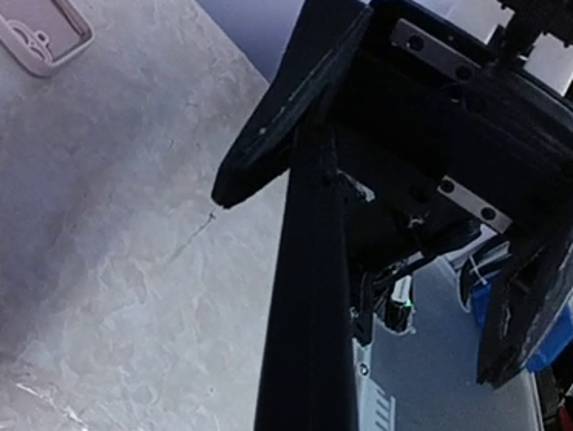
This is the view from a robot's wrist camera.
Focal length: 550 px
### Pick the nearer of the spot at pixel column 233, row 275 and the spot at pixel column 465, row 408.
the spot at pixel column 233, row 275

### How far off is the spot at pixel column 101, row 326 from the spot at pixel column 465, row 408?
0.451 m

### From where this photo was taken, how far away is the spot at pixel column 278, row 108?
0.147 m

### How far is the spot at pixel column 490, row 181 from where the picture was taken?
0.184 m

### whether the spot at pixel column 419, row 277 is farther from the viewer than the spot at pixel column 533, row 320
yes

### Kindly provide the distance between the spot at pixel column 533, row 320 and the spot at pixel column 233, row 275.
0.259 m

### How far do you reckon the spot at pixel column 278, row 108 is from the spot at pixel column 490, row 181?
0.085 m

### Checking: how far is the spot at pixel column 101, row 326 from my camera right now?
0.259 m

